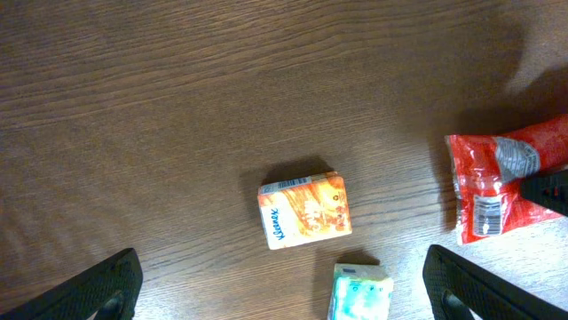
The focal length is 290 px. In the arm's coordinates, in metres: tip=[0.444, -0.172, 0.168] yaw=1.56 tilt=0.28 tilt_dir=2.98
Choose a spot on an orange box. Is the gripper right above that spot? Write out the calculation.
Orange box: at (303, 204)
Spot straight below the gripper: (275, 164)
Error right in the image ≈ 0.023 m
Error up in the image ≈ -0.031 m
Image right, in the arm's axes = (cos(yaw), sin(yaw)) = (cos(1.56), sin(1.56)) = (0.011, 1.000)
Image up, in the arm's axes = (-sin(yaw), cos(yaw)) = (-1.000, 0.011)
Move = error right · image right + error up · image up = 0.023 · (0.011, 1.000) + (-0.031) · (-1.000, 0.011) = (0.031, 0.023) m
Target = tip + move = (0.444, -0.172) + (0.031, 0.023) = (0.475, -0.149) m
Distance to move = √(0.031² + 0.023²) = 0.039 m
Lined up (within 0.02 m)? 0.039 ≥ 0.02, so no
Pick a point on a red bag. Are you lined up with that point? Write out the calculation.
Red bag: at (495, 159)
Spot straight below the gripper: (275, 164)
Error right in the image ≈ 0.183 m
Error up in the image ≈ 0.010 m
Image right, in the arm's axes = (cos(yaw), sin(yaw)) = (cos(1.56), sin(1.56)) = (0.011, 1.000)
Image up, in the arm's axes = (-sin(yaw), cos(yaw)) = (-1.000, 0.011)
Move = error right · image right + error up · image up = 0.183 · (0.011, 1.000) + 0.010 · (-1.000, 0.011) = (-0.008, 0.183) m
Target = tip + move = (0.444, -0.172) + (-0.008, 0.183) = (0.436, 0.011) m
Distance to move = √((-0.008)² + 0.183²) = 0.183 m
Lined up (within 0.02 m)? 0.183 ≥ 0.02, so no
